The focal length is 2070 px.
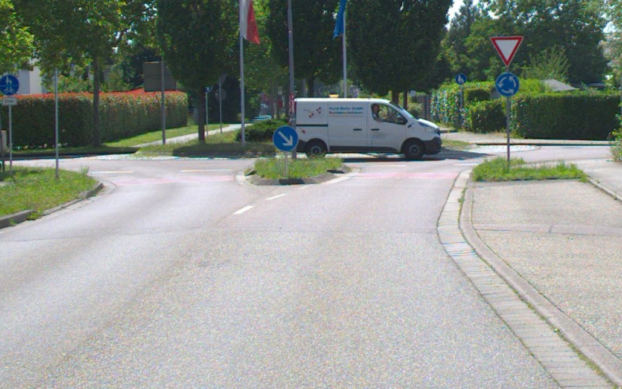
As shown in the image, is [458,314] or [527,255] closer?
[458,314]

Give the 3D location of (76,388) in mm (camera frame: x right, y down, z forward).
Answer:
(-1318, 1087, 11745)

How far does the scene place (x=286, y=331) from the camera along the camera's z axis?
14674 millimetres

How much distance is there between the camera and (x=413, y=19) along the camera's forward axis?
7189 cm

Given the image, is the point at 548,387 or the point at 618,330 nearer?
the point at 548,387

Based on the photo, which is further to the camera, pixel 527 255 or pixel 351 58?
pixel 351 58

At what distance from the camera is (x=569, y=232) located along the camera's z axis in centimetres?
2629

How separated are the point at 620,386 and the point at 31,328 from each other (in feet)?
16.8

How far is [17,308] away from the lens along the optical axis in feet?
55.7

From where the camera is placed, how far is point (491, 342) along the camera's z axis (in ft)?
45.9

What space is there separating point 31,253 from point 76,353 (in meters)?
10.4

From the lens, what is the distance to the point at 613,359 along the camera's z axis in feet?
42.2

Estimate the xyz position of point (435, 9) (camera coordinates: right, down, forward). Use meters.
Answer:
(4.31, -6.39, 71.80)

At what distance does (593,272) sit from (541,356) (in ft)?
23.2

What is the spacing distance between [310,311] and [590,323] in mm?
2406

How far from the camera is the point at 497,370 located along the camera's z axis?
1254 centimetres

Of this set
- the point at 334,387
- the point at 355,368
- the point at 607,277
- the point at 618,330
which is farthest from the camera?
the point at 607,277

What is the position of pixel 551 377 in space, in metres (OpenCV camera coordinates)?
(1.43, 1.08, 12.28)

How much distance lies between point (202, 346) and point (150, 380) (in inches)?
74.0

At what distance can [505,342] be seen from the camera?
46.2ft

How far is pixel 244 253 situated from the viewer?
74.6 ft

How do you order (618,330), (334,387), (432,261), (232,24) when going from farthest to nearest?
(232,24) > (432,261) > (618,330) > (334,387)

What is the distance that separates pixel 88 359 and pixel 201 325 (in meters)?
2.29
